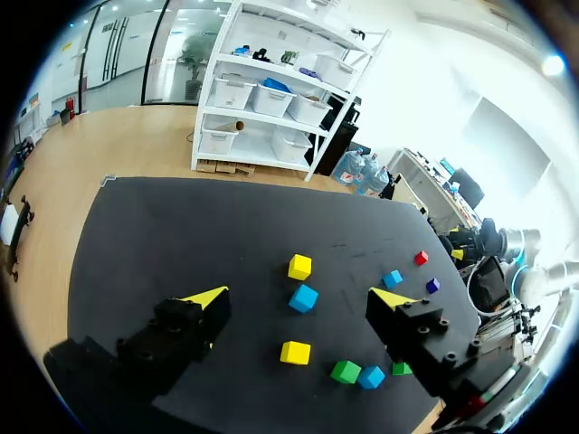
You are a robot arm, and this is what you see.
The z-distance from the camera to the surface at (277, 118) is 126.5 cm.
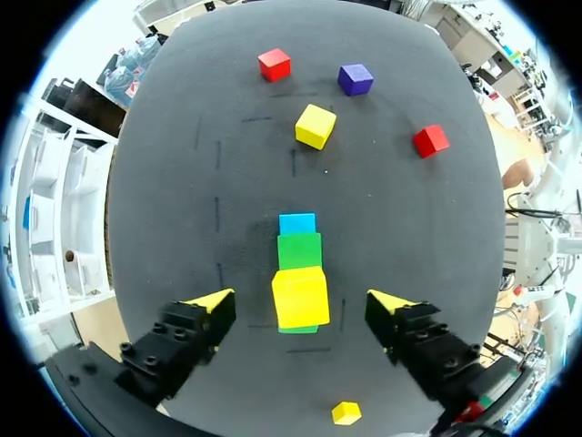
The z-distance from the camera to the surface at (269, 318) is 18.7 cm.
